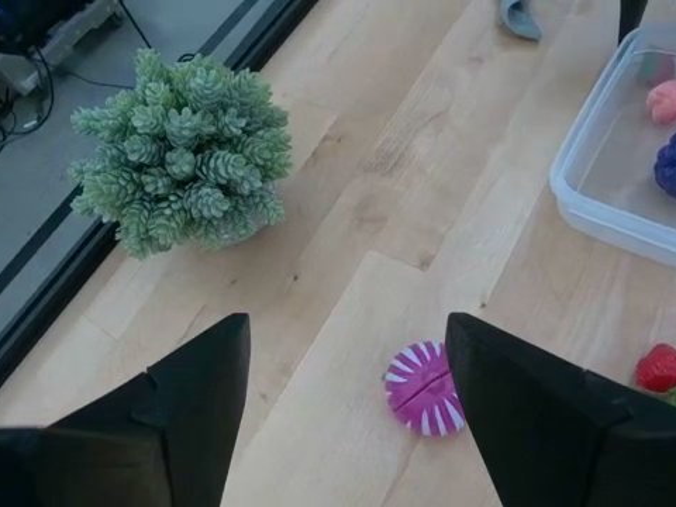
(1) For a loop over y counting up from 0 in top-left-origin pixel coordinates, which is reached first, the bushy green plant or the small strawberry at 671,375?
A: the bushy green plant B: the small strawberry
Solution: A
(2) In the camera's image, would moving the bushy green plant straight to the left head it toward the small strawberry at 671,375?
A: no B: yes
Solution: A
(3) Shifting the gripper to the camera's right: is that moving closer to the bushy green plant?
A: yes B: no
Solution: B
